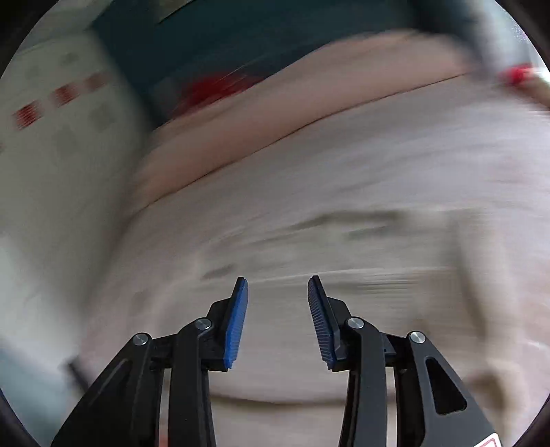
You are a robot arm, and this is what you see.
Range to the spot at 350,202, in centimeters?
Estimated at 30.3 centimeters.

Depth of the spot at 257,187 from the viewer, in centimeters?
Approximately 46.3 centimeters.

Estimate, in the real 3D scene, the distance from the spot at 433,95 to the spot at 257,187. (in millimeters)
It comes to 657 millimeters.

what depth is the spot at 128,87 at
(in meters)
It's about 1.179 meters away.

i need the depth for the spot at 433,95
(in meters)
0.444 meters.

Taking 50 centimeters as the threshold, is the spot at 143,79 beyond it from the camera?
Yes.

